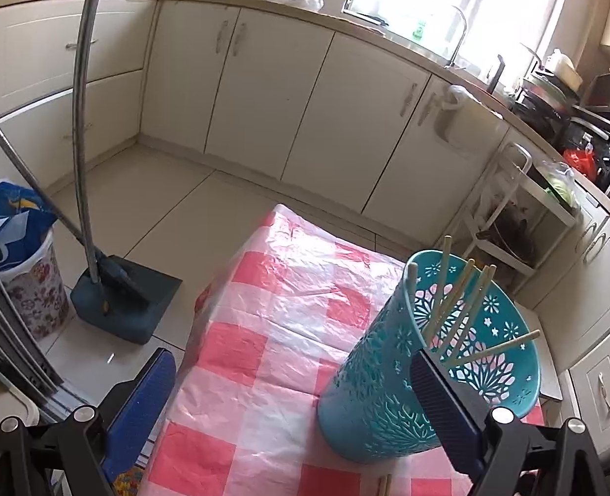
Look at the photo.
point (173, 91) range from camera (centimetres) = 107.2
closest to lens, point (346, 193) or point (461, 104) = point (461, 104)
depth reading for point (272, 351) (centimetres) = 26.9
